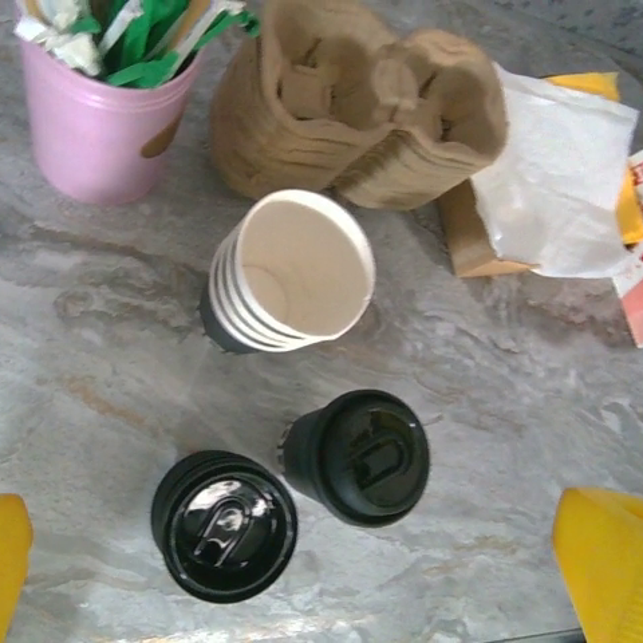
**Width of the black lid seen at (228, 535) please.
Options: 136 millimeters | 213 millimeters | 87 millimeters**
87 millimeters

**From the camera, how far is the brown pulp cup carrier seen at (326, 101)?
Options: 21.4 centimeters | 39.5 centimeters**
39.5 centimeters

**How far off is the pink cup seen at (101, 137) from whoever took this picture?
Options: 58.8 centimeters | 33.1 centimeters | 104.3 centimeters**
33.1 centimeters

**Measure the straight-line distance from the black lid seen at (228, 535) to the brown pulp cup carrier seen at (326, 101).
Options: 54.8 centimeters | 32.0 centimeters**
32.0 centimeters

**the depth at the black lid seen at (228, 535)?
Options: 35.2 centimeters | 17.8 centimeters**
35.2 centimeters

